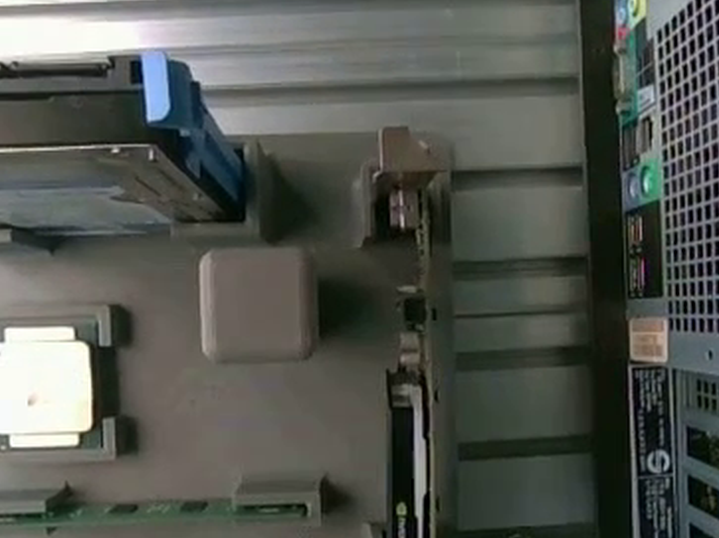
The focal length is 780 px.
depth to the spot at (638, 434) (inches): 12.7
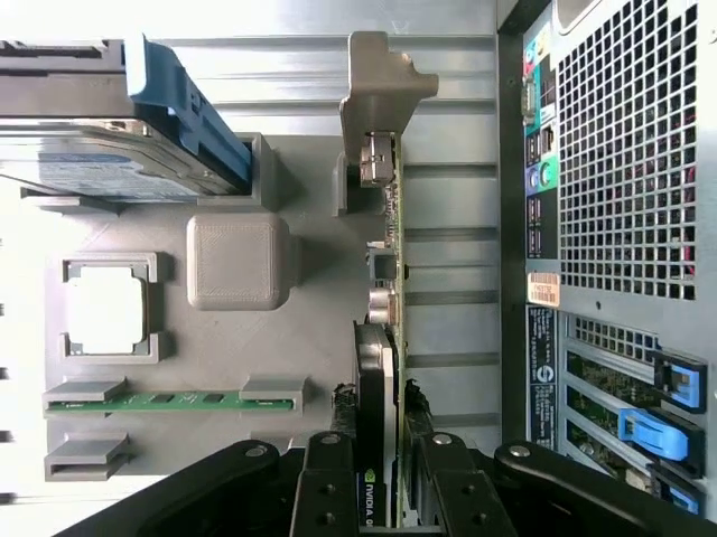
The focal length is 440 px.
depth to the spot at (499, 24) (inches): 10.0
